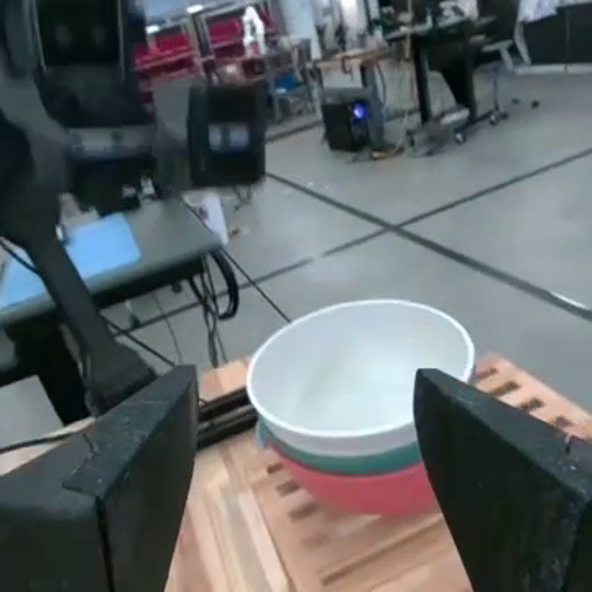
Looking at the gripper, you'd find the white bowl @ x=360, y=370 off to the right in this shot.
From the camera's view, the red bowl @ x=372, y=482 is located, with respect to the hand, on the right.
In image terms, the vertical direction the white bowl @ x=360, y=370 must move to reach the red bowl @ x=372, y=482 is down.
